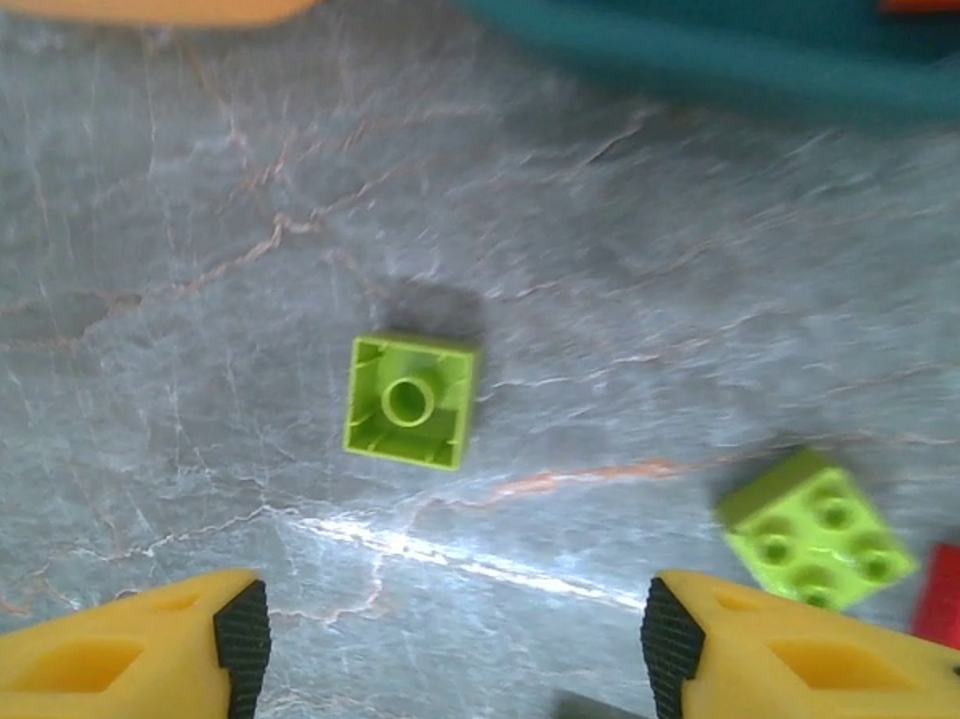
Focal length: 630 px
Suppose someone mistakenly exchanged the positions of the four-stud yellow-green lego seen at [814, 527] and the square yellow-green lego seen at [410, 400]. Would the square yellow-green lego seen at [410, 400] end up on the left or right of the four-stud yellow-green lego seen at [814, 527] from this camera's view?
right

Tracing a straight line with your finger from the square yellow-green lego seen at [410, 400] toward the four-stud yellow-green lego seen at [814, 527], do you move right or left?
right

